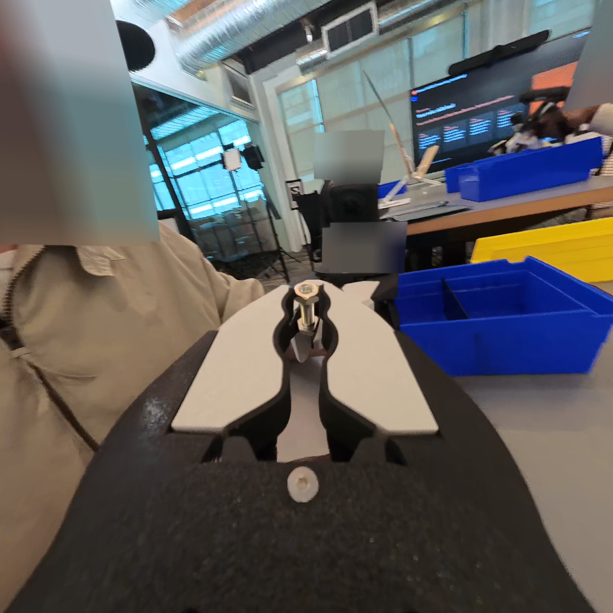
Input: Are the camera and pixel (356, 116) separated by more than 680 cm?
Output: Nope.
Input: Next: pixel (112, 569) or pixel (545, 431), which is closer to the camera?
Output: Pixel (112, 569).
Input: Next, the distance between pixel (167, 37) and pixel (551, 148).
Output: 385 cm.
Input: Which has the larger distance to the camera, pixel (276, 8) or pixel (551, 148)?
Output: Pixel (276, 8).
Input: Tell me the distance between pixel (112, 569) and pixel (356, 116).
Output: 533 cm.
Input: From the camera's point of view, is pixel (167, 37) or pixel (385, 103) farther away?
Output: Pixel (385, 103).
Input: How far is pixel (276, 8) away from pixel (545, 431)?
Output: 380 cm.
